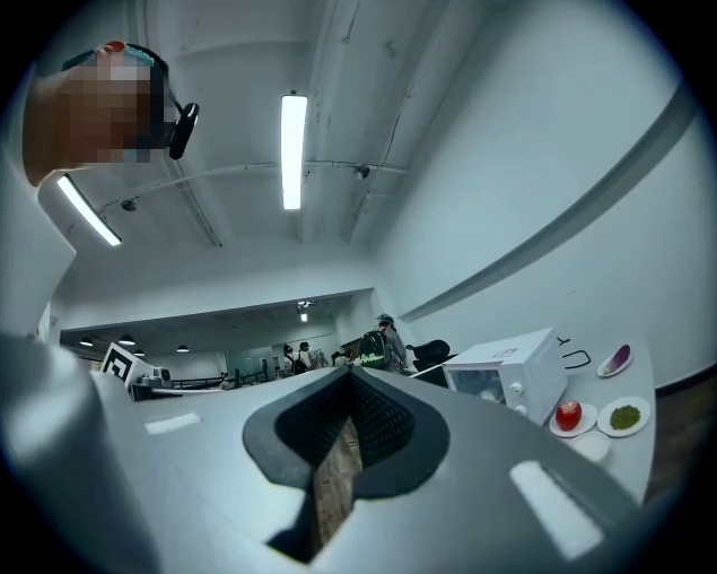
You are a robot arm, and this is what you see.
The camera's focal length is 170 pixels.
farther from camera (the point at (329, 292) vs the point at (430, 205)): point at (329, 292)
camera range to the point at (206, 275) (m): 2.3
the point at (496, 383) range from camera (m): 0.6
farther item, the point at (483, 332) vs the point at (326, 203): point at (326, 203)
the point at (496, 383) → the point at (329, 292) length (m): 2.6
